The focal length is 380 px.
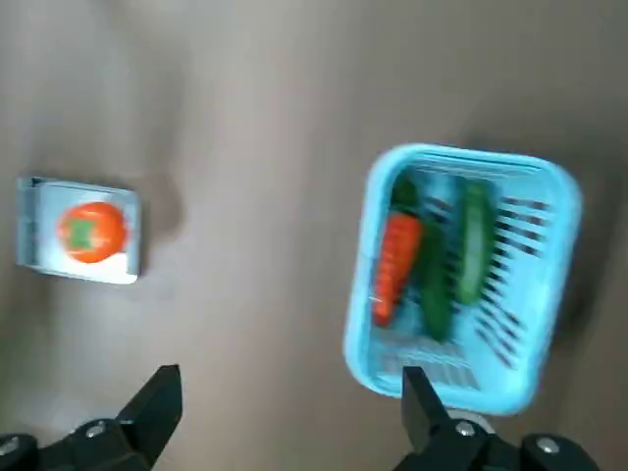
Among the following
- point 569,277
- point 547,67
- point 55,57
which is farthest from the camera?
point 55,57

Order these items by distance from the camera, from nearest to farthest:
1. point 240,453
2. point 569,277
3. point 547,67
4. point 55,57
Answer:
point 547,67 < point 569,277 < point 55,57 < point 240,453

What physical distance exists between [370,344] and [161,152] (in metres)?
0.410

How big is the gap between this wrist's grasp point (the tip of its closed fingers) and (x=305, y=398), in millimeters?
493

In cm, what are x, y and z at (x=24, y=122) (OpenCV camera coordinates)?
(-45.3, -17.9, 58.7)

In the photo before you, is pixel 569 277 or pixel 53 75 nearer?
pixel 569 277

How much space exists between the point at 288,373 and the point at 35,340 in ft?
1.453

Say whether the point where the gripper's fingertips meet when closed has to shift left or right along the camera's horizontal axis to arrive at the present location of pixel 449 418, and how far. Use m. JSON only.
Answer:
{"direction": "right", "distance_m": 0.045}

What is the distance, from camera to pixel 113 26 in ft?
1.791

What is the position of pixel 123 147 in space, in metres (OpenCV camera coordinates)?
(-0.292, -0.136, 0.574)

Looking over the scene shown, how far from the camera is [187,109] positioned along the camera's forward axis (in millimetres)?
552

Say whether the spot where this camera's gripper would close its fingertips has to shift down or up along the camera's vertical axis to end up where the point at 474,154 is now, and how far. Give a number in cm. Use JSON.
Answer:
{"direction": "up", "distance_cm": 13.7}

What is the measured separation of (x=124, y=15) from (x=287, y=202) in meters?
0.357

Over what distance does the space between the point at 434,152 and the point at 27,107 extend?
0.609 m

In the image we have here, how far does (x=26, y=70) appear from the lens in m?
0.572

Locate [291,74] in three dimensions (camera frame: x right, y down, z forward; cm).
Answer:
(-3.2, -22.7, 52.6)

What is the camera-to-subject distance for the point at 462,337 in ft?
1.760

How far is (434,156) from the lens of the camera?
38.7 cm

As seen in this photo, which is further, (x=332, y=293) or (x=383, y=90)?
(x=332, y=293)

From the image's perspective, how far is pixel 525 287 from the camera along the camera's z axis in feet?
1.390

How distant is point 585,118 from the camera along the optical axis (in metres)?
0.492

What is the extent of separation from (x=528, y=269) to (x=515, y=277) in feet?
0.094

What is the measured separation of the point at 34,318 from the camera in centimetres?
64.1

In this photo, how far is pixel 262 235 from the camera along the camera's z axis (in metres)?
0.569

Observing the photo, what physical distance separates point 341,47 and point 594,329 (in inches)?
20.81

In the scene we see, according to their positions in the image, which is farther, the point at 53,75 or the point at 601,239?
the point at 53,75

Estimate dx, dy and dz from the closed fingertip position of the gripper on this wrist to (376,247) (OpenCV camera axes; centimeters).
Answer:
(7.4, -4.3, 25.2)
